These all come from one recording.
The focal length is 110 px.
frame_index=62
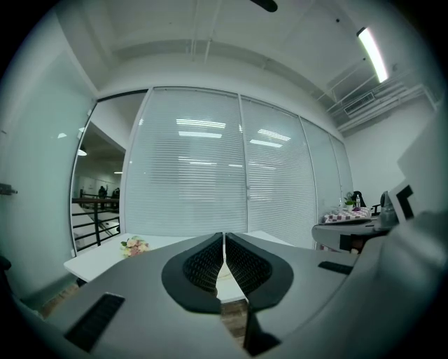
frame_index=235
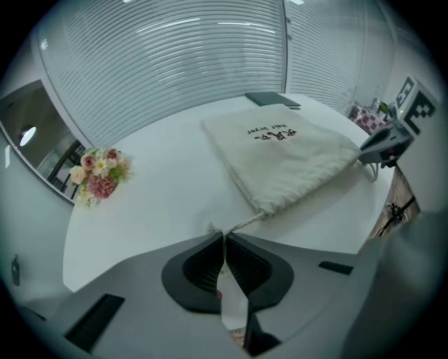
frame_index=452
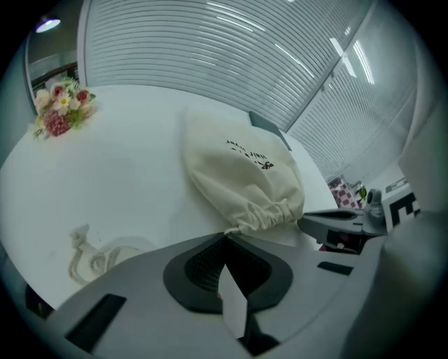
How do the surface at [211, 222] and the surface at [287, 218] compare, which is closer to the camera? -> The nearer one is the surface at [211, 222].
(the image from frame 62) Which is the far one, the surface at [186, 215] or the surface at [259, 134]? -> It's the surface at [259, 134].
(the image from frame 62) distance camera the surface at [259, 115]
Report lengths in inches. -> I'd estimate 47 inches.
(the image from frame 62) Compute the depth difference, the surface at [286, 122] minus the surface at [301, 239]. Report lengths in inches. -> The gap is 11 inches.
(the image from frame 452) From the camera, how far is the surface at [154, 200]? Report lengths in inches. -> Close to 4 inches.
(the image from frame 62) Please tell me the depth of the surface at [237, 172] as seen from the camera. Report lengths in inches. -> Close to 38 inches.
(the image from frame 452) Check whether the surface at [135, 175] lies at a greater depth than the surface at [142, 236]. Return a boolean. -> True
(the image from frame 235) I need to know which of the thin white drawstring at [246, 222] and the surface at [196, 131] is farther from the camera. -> My answer is the surface at [196, 131].
